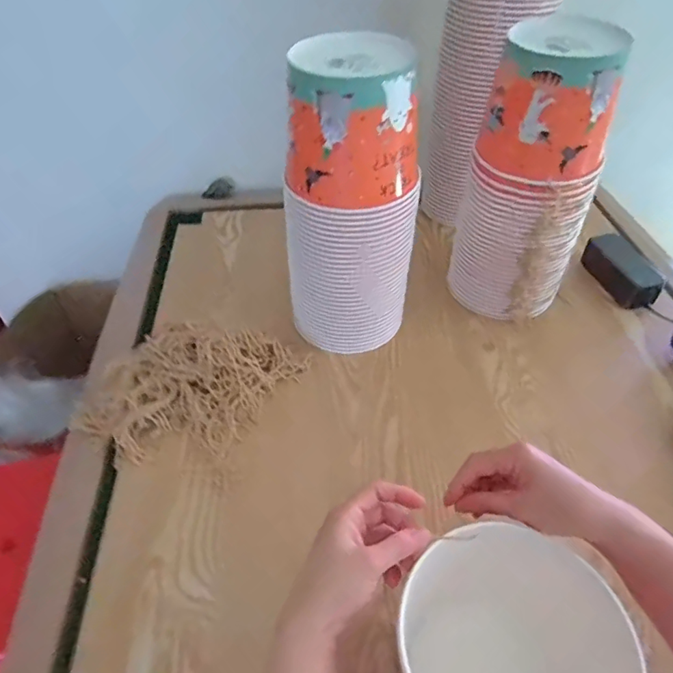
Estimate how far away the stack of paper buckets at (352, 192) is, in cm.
61.4
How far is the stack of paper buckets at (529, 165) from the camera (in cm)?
66.2
